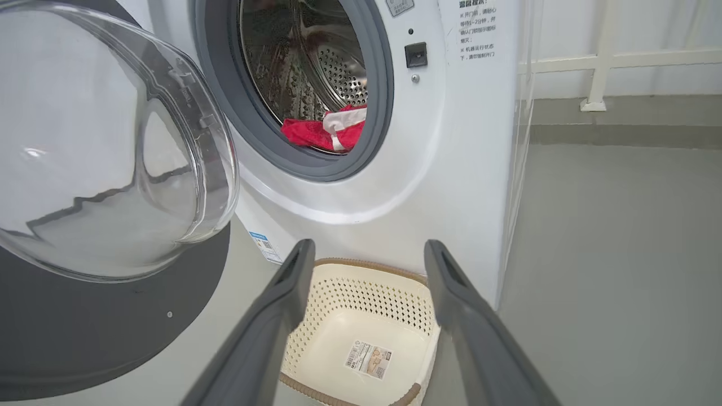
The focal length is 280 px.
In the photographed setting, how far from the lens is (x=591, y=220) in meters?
0.688

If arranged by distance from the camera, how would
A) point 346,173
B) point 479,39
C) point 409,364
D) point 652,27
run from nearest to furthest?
point 479,39, point 346,173, point 409,364, point 652,27

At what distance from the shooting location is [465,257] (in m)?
0.422

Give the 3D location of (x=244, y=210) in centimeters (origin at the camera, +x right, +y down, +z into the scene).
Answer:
(-28.1, -3.8, 67.2)

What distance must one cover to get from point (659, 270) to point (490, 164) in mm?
551

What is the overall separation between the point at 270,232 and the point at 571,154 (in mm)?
1012

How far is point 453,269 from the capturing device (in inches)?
3.65

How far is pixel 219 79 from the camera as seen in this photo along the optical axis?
0.467 meters

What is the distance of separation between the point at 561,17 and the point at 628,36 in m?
0.227

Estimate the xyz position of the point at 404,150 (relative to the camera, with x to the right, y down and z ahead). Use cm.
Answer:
(6.1, -10.3, 37.6)

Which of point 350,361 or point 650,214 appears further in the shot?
point 650,214

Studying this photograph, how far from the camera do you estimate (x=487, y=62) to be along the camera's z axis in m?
0.252

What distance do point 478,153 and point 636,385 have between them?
0.460 m

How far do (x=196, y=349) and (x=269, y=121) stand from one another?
571 mm

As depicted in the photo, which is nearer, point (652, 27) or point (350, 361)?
point (350, 361)

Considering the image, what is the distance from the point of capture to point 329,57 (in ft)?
2.477

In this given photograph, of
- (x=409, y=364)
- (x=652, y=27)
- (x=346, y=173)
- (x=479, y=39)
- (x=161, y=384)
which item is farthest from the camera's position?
(x=652, y=27)

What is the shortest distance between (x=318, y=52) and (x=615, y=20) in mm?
945

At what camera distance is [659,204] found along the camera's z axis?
26.45 inches

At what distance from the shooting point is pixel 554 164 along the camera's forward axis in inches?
35.71

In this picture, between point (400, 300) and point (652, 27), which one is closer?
point (400, 300)

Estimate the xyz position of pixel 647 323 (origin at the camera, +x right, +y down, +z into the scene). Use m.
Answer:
(0.520, 0.177, 0.474)

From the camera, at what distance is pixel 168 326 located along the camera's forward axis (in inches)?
13.13
